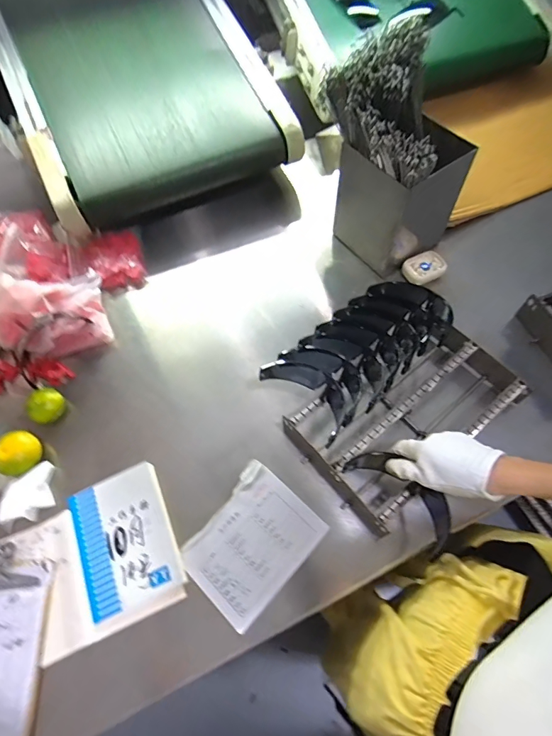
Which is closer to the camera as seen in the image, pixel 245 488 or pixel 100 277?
pixel 245 488

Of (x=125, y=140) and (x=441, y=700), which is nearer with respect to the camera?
(x=441, y=700)

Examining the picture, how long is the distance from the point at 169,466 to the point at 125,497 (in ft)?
0.29

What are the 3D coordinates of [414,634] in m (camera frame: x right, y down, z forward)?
(0.144, 0.279, 0.433)

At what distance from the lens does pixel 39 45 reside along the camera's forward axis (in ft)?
2.80

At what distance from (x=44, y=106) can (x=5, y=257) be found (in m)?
0.31

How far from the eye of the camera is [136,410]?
2.232 feet

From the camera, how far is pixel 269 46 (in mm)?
1115

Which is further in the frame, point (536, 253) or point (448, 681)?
point (536, 253)

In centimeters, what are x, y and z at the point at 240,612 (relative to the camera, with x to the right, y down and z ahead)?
(-4.5, 31.6, 53.6)

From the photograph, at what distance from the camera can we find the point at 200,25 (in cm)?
90.2

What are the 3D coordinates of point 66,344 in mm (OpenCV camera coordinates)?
(-355, -40, 702)

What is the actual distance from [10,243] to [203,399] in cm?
45.8

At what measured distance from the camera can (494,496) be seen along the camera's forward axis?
0.44 meters

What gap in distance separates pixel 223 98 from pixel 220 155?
0.13 meters

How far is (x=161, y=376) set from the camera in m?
0.69

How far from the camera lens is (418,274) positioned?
2.534 feet

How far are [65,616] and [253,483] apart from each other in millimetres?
293

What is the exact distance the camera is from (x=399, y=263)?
0.78 metres

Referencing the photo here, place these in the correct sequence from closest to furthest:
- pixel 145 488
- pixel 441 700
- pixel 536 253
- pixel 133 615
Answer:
pixel 441 700, pixel 133 615, pixel 145 488, pixel 536 253

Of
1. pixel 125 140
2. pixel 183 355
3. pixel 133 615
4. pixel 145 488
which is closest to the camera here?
pixel 133 615

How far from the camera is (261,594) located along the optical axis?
21.45 inches

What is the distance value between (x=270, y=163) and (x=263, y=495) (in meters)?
0.64
